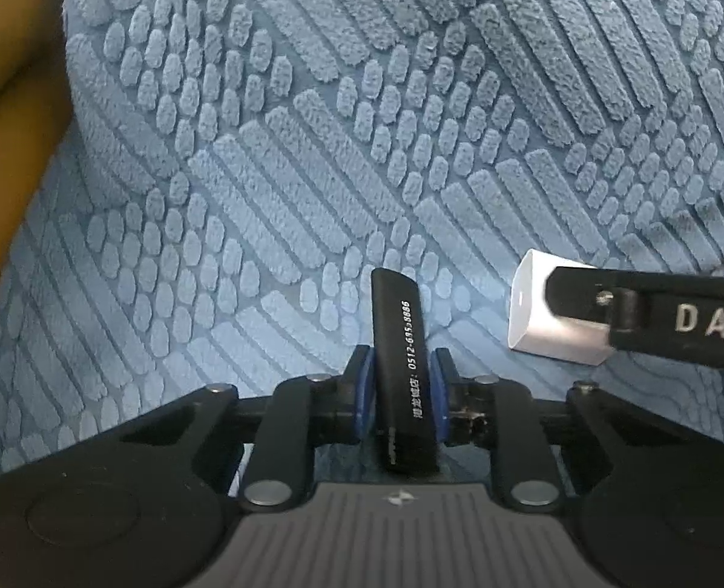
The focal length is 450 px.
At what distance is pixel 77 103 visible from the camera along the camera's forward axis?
0.14m

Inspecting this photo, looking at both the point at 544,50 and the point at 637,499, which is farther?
the point at 544,50

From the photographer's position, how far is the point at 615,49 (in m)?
0.12

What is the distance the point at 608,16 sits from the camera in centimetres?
11.1

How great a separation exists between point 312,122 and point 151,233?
0.08 meters

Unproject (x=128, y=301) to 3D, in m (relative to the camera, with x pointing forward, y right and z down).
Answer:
(0.167, -0.095, 0.005)

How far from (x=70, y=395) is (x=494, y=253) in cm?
18.2

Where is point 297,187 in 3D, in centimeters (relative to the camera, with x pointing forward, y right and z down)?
(16.8, -2.5, -4.0)

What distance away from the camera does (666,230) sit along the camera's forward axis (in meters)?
0.17

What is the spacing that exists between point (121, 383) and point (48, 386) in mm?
31

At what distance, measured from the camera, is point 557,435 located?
0.09 m

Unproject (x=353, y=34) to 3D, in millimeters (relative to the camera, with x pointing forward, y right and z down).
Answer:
(133, -5, -85)

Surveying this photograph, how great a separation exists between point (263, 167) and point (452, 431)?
0.382ft

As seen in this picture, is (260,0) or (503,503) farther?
(260,0)

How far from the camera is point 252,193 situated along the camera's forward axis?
0.17 m

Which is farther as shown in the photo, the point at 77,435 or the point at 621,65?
the point at 77,435

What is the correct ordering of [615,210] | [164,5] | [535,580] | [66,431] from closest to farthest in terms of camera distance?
[535,580] → [164,5] → [66,431] → [615,210]

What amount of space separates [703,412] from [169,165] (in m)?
0.27

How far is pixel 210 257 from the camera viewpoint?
176mm

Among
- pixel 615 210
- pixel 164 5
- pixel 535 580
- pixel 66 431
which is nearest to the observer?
pixel 535 580

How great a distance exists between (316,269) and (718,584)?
169mm

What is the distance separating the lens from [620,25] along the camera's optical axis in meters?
0.11

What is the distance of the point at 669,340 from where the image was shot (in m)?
0.09
